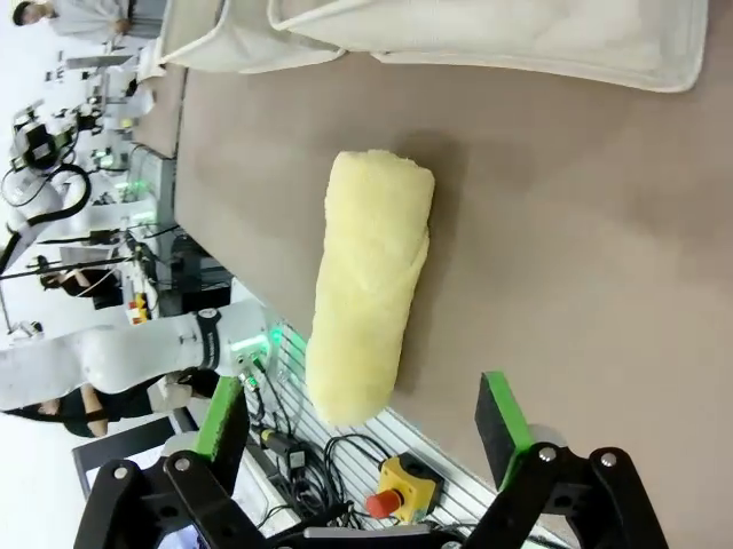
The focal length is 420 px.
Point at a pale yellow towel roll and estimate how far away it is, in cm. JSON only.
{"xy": [380, 191], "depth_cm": 28.8}
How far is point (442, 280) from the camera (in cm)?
33.0
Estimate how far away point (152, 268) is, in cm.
176.5
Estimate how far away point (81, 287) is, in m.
2.827
